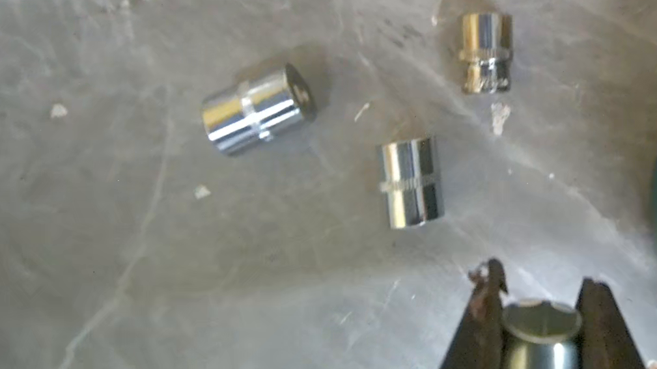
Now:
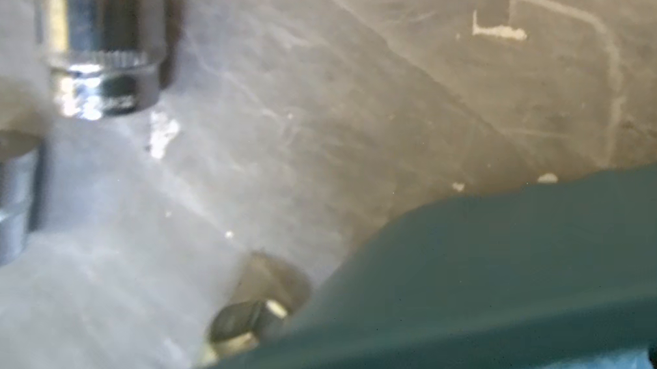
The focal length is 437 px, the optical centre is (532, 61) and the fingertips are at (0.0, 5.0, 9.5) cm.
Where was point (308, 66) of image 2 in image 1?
[583, 52]
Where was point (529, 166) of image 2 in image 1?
out of view
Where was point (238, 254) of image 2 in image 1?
[560, 189]
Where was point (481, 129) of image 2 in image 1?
out of view
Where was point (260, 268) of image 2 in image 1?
[575, 194]
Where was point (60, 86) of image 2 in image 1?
[474, 74]
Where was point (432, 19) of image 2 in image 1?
[645, 10]
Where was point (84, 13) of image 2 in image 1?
[486, 25]
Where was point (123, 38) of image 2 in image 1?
[504, 40]
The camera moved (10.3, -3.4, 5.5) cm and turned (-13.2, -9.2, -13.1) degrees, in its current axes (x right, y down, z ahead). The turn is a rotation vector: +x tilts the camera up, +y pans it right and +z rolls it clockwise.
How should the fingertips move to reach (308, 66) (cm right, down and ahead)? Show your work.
In image 1: (583, 52)
Lens distortion: small
Corrected for the turn = (583, 52) rotated by (13.2, 9.2, 13.1) degrees = (671, -31)
Shift in x = 671 − 308 = 363 px
Pixels from centre = 671 − 532 = 139 px
Depth = (focal length × move right − pixels from centre × move ahead) ÷ shift = (437 × 10.3 − 139 × 5.5) ÷ 363 = (4501.1 − 764.5) ÷ 363 = 3736.6 ÷ 363 = 10.3 cm
Right of the camera = (x − centre x) × depth ÷ focal length = (308 − 532) × 10.3 ÷ 437 = -5.3 cm
Down from the camera = (y − centre y) × depth ÷ focal length = (66 − 61) × 10.3 ÷ 437 = 0.1 cm
From the fingertips = (right, down, depth) − fingertips = (-5.3, 0.1, 10.3) − (0.0, 5.0, 9.5) = (-5.3, -4.9, 0.8) cm
If I closed now, would that point be between the fingertips? no
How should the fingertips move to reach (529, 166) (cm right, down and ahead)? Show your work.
In image 1: out of view, so can't triangulate
Depth ≈ 10.5 cm
Right of the camera = (x − centre x) × depth ÷ focal length = (529 − 532) × 10.5 ÷ 437 = -0.1 cm
Down from the camera = (y − centre y) × depth ÷ focal length = (166 − 61) × 10.5 ÷ 437 = 2.5 cm
From the fingertips = (right, down, depth) − fingertips = (-0.1, 2.5, 10.5) − (0.0, 5.0, 9.5) = (-0.1, -2.5, 1.0) cm
If I closed now, would that point be between the fingertips? no
